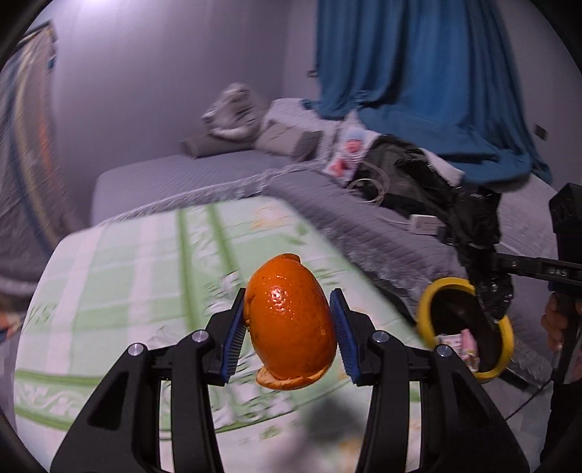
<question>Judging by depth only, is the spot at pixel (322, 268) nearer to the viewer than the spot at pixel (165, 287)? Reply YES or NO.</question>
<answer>NO</answer>
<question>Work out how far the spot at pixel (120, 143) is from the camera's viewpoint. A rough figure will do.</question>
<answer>125 cm</answer>
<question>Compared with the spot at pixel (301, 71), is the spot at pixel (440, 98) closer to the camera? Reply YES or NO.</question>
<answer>YES</answer>
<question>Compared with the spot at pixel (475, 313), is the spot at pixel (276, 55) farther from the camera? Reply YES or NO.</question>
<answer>YES</answer>
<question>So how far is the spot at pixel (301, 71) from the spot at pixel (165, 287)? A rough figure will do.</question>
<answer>237 cm</answer>
